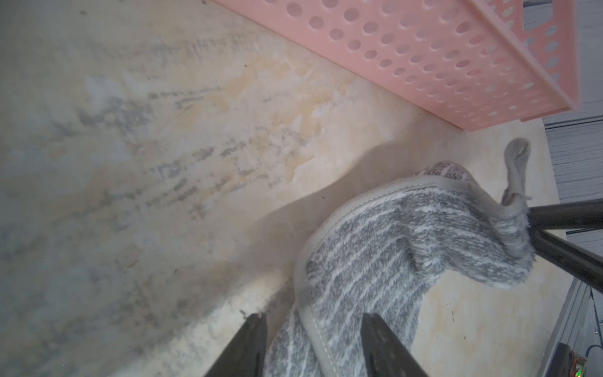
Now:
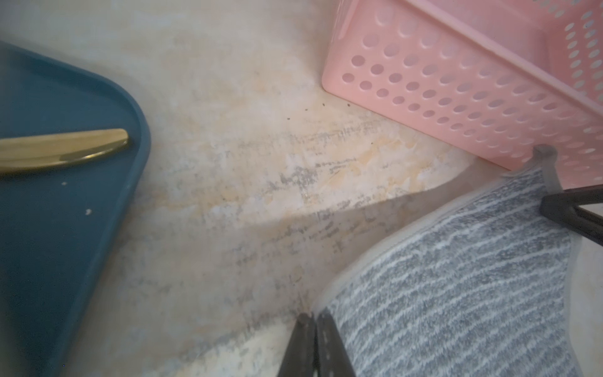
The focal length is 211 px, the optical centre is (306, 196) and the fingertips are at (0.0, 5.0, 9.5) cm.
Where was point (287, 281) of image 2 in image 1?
[113, 268]
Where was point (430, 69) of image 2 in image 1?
out of view
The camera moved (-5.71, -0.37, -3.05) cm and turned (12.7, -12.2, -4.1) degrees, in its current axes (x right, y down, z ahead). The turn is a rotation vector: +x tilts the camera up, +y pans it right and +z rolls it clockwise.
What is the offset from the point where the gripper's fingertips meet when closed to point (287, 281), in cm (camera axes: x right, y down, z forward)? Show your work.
Match in image 1: (113, 268)
Lens distortion: small
Corrected for the turn = (113, 268) rotated by (-12.7, 12.2, 4.1) degrees = (165, 297)
Parallax in x = 165 - 287 = -122 px
Pixels from centre = 165 - 306 = -141 px
Depth = (focal length · move right - pixels from centre · move ahead) / parallax = (211 · (-5.71) - (-141) · (-3.05)) / (-122) = (-1204.81 - 430.05) / (-122) = -1634.86 / (-122) = 13.4 cm
Right of the camera ≈ -1.2 cm
Down from the camera ≈ 5.0 cm
From the fingertips = (right, down, depth) - fingertips = (-1.2, 5.0, 13.4) - (0.0, 5.0, 9.5) = (-1.2, 0.0, 3.9) cm
Would closing now pinch that exact spot? no
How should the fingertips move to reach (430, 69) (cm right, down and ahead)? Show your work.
Match in image 1: out of view, so can't triangulate
Depth ≈ 13.2 cm
Right of the camera ≈ 7.8 cm
Down from the camera ≈ -7.4 cm
From the fingertips = (right, down, depth) - fingertips = (7.8, -7.4, 13.2) - (0.0, 5.0, 9.5) = (7.8, -12.4, 3.7) cm
Would closing now pinch that exact spot? no
